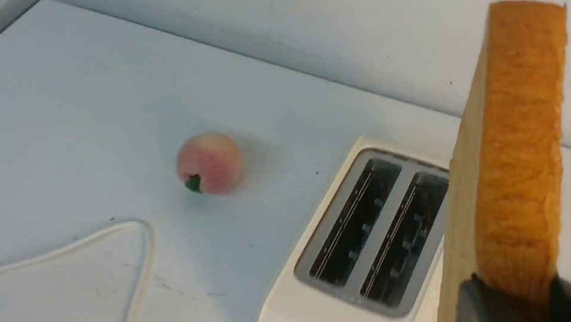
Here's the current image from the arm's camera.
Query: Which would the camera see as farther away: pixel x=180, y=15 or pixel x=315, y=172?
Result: pixel x=180, y=15
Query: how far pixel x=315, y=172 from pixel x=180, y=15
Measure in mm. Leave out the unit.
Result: 357
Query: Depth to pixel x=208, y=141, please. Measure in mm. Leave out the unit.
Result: 658
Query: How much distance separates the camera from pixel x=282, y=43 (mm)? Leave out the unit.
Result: 804
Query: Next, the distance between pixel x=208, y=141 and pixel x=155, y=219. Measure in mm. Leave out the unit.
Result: 128
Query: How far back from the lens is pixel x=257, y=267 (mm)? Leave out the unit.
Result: 631
